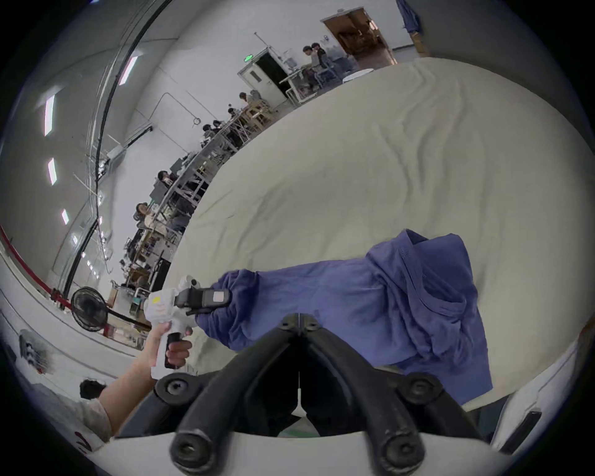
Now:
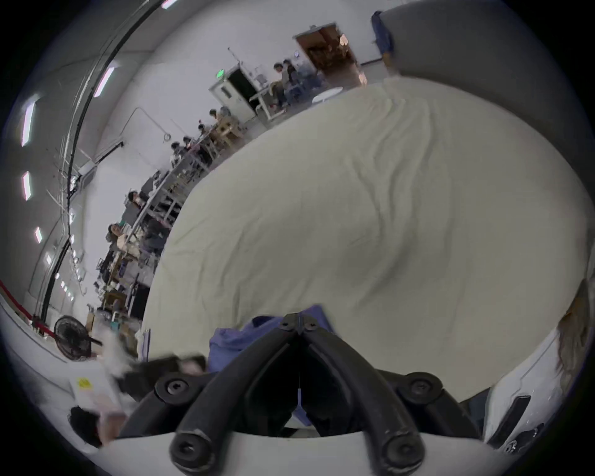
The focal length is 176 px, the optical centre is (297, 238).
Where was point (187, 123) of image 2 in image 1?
[216, 108]
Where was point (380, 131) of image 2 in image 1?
[409, 102]
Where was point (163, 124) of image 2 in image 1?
[192, 108]
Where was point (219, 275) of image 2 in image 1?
[236, 242]
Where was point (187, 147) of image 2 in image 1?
[217, 129]
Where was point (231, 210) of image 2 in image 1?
[255, 180]
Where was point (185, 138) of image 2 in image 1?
[215, 122]
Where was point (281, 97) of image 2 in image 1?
[312, 80]
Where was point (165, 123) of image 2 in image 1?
[194, 108]
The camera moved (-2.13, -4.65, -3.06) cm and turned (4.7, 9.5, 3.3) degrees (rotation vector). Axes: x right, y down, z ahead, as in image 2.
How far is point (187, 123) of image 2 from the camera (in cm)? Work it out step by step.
Same point in image 1: (216, 108)
Lens distortion: too large to triangulate
Estimated depth ≈ 509.0 cm
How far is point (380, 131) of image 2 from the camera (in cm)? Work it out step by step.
Same point in image 1: (409, 102)
Lens distortion: too large to triangulate
Estimated depth ≈ 45.9 cm
